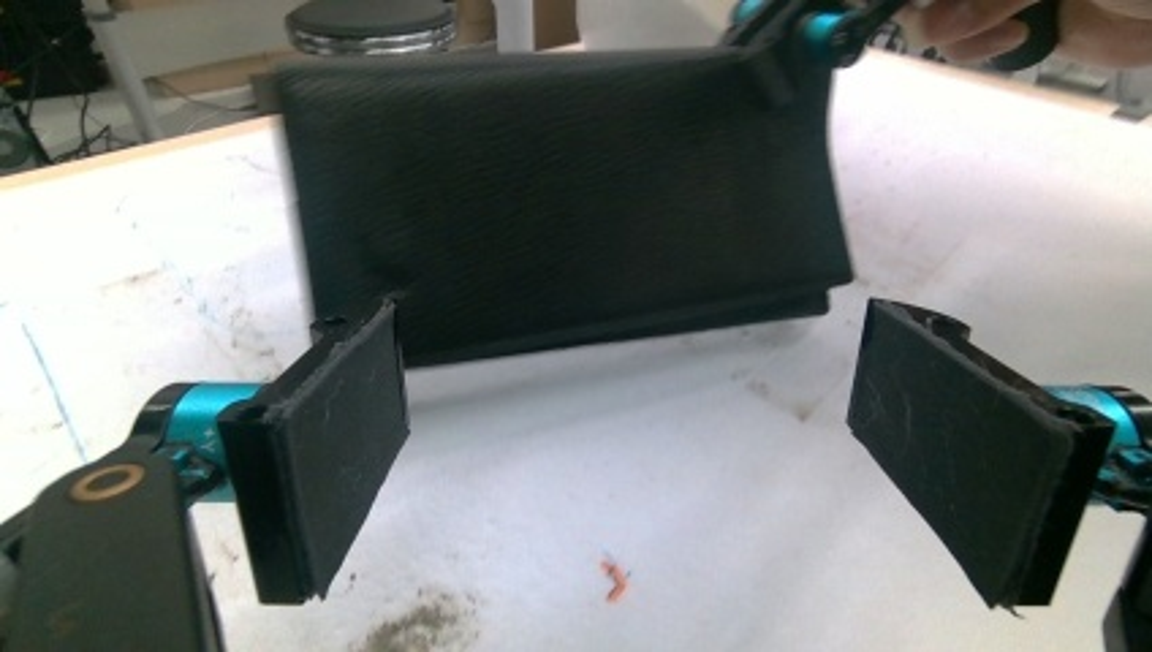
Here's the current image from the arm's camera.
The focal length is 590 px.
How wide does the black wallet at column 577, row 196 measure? 3.7 inches.
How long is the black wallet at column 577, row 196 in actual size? 7.2 inches.
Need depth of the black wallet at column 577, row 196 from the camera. 7.6 inches.
